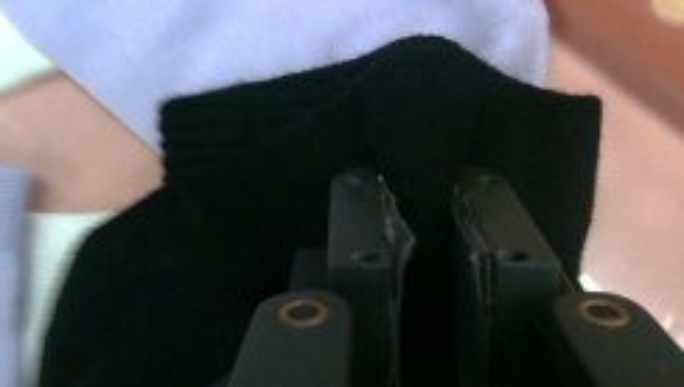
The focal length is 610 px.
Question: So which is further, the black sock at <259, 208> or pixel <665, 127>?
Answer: pixel <665, 127>

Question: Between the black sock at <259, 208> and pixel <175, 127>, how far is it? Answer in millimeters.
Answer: about 25 mm

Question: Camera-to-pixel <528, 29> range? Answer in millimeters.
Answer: about 125 mm

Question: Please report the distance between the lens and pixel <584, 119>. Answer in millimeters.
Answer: about 113 mm

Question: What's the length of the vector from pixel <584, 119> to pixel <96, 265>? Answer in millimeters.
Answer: about 91 mm

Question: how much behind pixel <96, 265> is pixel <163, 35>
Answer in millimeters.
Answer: about 25 mm

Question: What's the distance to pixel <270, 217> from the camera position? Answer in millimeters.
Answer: about 103 mm

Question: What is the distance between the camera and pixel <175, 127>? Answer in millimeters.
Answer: about 114 mm

